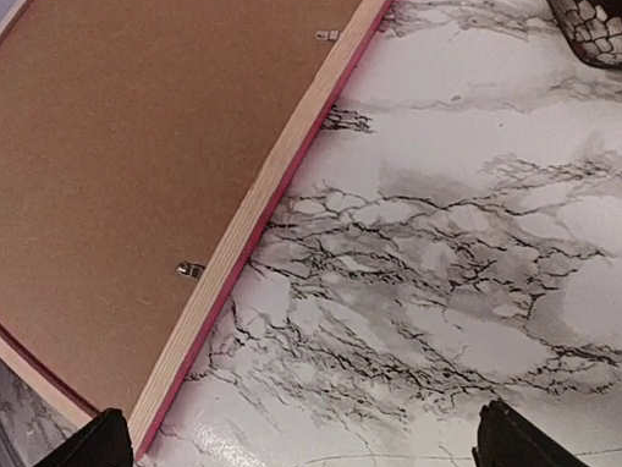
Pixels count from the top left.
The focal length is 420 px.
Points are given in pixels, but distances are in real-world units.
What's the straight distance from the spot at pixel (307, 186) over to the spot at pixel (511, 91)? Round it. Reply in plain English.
Around 0.14 m.
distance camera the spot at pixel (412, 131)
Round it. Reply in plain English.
Around 0.24 m.
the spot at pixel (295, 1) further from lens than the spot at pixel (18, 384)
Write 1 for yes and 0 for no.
0
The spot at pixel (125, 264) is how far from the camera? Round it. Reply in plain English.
It's about 0.24 m away.
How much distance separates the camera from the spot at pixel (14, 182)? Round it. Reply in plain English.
Close to 0.27 m.
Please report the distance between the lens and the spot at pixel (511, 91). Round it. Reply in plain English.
The camera is 0.22 m from the spot at pixel (511, 91).
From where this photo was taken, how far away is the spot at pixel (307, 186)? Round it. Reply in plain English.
0.26 m or so.
